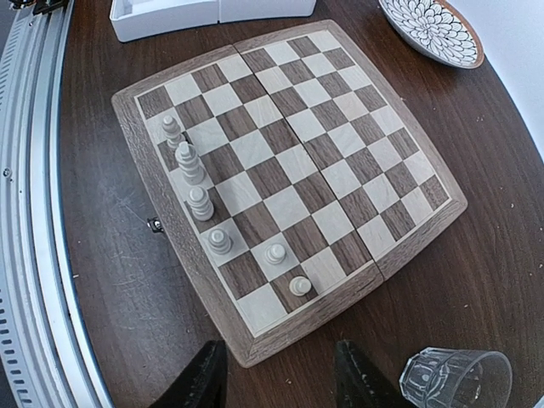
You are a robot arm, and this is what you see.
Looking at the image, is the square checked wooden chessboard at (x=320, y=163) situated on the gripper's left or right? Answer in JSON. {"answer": "right"}
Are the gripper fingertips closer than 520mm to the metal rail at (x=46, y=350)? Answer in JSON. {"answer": true}
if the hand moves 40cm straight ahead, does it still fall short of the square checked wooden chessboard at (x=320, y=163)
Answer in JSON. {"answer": false}
